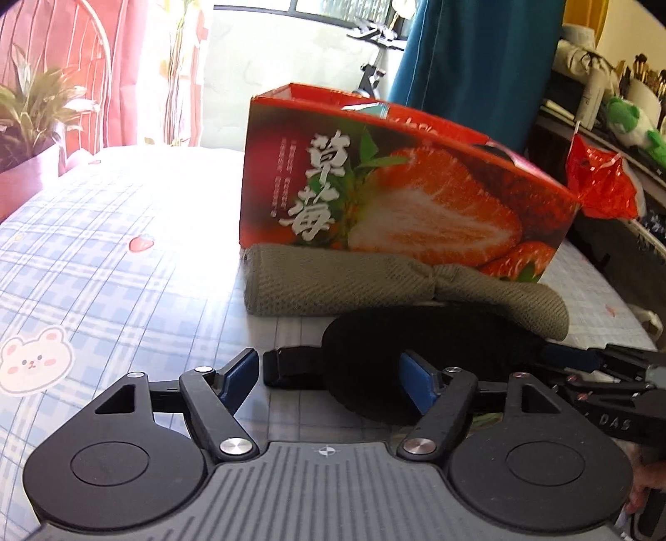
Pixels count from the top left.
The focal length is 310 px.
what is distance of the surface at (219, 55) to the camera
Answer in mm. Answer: 1431
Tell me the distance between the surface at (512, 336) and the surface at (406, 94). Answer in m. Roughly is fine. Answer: 0.46
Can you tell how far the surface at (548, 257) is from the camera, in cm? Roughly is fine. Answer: 26
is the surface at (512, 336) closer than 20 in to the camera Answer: yes
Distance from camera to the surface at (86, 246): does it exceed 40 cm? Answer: no
